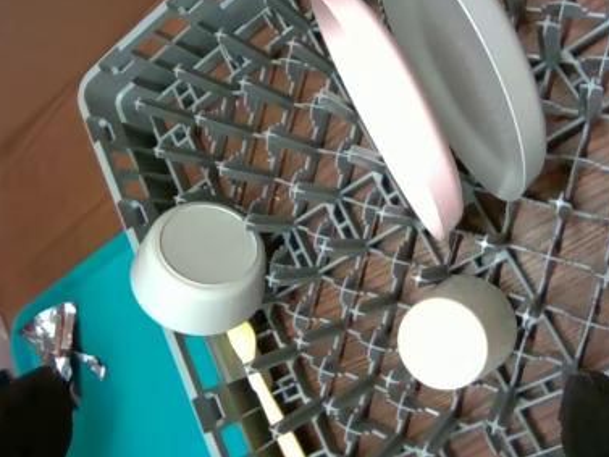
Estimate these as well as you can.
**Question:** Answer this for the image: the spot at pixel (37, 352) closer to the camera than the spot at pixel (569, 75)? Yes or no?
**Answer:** no

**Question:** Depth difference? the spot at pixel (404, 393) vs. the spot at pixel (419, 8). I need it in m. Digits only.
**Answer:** 0.089

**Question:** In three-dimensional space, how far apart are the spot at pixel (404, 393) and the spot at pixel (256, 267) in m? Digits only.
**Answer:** 0.163

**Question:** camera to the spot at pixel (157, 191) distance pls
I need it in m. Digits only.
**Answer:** 0.534

